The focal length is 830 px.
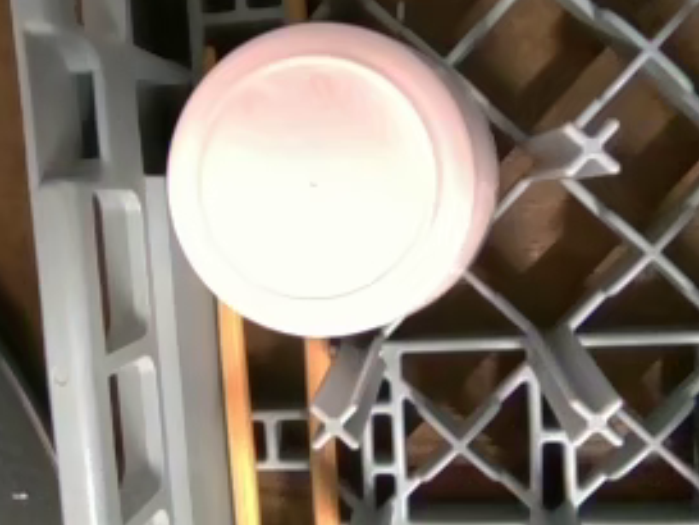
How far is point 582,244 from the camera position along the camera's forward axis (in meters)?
0.255

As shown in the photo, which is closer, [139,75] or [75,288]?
[75,288]

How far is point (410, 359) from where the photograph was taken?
9.98 inches

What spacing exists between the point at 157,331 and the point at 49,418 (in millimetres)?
80

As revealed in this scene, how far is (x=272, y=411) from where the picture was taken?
0.253 metres

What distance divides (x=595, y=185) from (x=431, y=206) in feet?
0.384

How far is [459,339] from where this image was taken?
24.7 centimetres

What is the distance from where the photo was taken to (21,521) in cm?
28.1

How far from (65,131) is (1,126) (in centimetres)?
11.9

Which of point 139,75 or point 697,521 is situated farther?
point 697,521

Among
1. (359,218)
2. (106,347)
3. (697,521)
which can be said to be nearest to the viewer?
(359,218)

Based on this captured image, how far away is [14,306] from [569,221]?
0.184 meters

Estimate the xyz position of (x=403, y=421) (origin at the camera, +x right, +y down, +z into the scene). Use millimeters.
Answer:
(16, 48, 249)

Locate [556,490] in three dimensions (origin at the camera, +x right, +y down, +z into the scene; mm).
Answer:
(61, 68, 248)

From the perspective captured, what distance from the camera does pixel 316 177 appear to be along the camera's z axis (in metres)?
0.153

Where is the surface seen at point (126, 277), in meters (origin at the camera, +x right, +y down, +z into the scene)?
(-0.055, 0.004, 0.202)

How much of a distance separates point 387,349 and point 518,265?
4.8 cm

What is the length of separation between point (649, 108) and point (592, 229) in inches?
1.50

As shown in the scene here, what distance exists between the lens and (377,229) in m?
0.153

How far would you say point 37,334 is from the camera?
0.275 metres

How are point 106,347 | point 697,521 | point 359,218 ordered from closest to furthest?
1. point 359,218
2. point 106,347
3. point 697,521

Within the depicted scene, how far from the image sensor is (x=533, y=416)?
24.3cm
